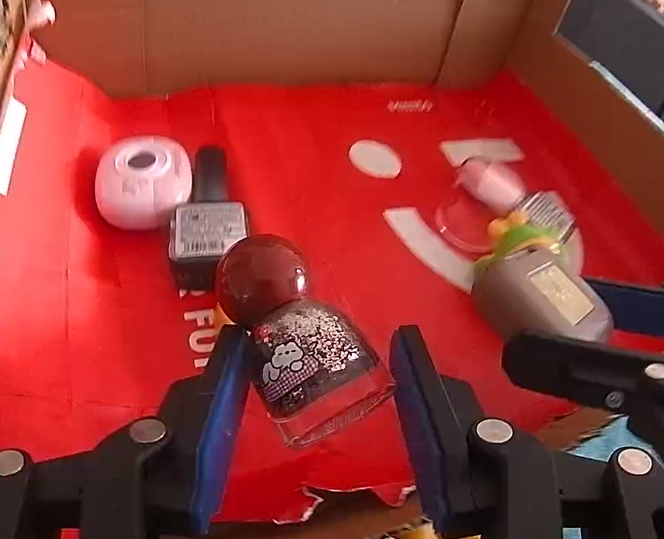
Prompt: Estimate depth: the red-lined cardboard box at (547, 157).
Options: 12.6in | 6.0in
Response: 12.6in

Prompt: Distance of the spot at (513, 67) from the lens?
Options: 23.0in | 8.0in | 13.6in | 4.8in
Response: 13.6in

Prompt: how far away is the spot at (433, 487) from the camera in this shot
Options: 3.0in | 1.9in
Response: 3.0in

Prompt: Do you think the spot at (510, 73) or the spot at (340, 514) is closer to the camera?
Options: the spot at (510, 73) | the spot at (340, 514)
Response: the spot at (340, 514)

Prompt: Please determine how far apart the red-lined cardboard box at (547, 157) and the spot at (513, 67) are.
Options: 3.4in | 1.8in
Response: 3.4in

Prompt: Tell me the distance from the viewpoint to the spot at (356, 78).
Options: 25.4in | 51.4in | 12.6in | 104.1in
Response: 12.6in

